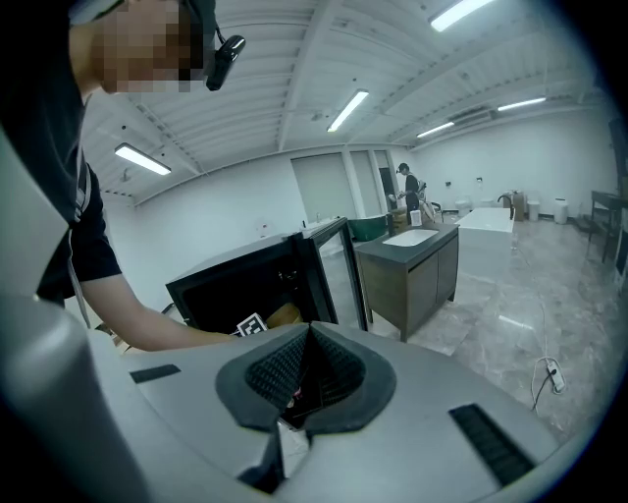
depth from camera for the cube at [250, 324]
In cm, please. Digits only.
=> 36.5
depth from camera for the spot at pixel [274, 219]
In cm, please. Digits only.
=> 346.2
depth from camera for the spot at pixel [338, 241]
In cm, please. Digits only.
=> 62.8
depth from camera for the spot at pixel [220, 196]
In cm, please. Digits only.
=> 301.3
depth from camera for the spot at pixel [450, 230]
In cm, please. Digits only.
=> 90.4
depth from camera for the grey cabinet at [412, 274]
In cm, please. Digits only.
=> 76.3
